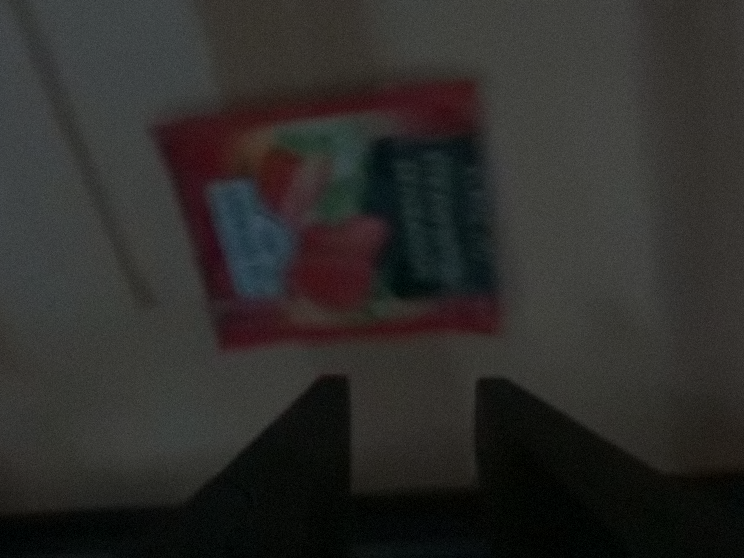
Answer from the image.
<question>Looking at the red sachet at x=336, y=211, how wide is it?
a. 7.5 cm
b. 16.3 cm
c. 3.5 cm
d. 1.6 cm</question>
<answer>a</answer>
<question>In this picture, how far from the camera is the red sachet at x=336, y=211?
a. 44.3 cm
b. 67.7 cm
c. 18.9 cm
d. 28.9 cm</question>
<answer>c</answer>
